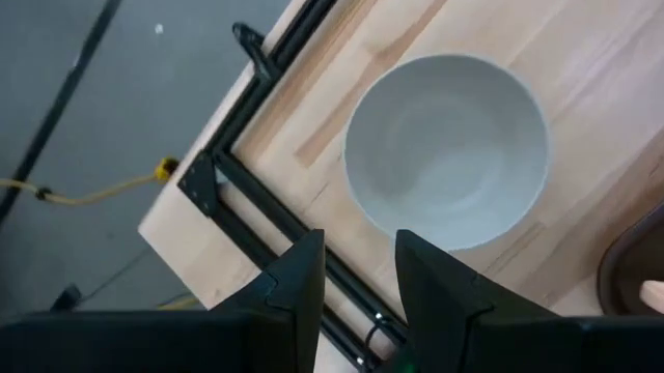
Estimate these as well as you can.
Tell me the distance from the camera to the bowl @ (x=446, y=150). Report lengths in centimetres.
approx. 35.2 centimetres
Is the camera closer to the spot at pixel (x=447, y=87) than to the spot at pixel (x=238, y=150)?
yes
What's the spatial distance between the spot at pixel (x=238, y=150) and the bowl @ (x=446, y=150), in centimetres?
approx. 25.1 centimetres
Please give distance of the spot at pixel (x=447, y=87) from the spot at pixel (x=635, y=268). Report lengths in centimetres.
approx. 24.1 centimetres
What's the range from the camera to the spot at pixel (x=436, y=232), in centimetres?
approx. 31.3 centimetres
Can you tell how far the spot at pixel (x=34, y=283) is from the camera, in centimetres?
approx. 193.2 centimetres
